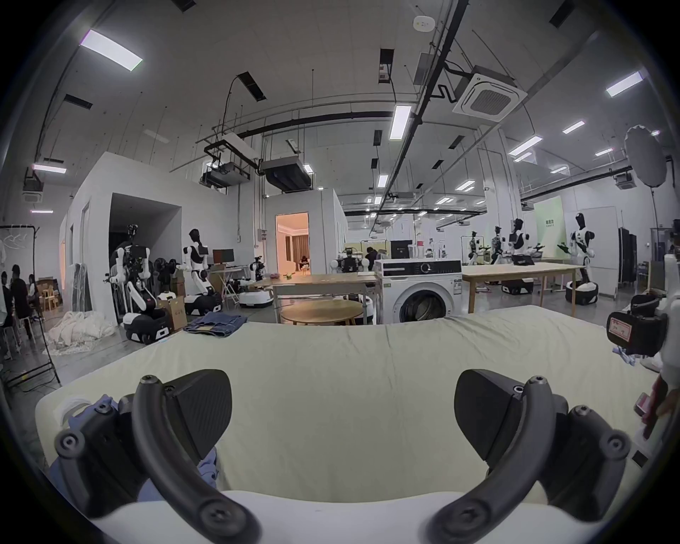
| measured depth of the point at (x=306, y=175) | 5.62 m |
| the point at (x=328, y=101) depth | 3.65 m |
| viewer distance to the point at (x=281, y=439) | 0.27 m |
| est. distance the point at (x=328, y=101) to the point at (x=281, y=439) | 5.51 m |
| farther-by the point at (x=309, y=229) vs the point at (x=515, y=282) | 3.21 m |
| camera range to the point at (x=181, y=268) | 2.82 m |
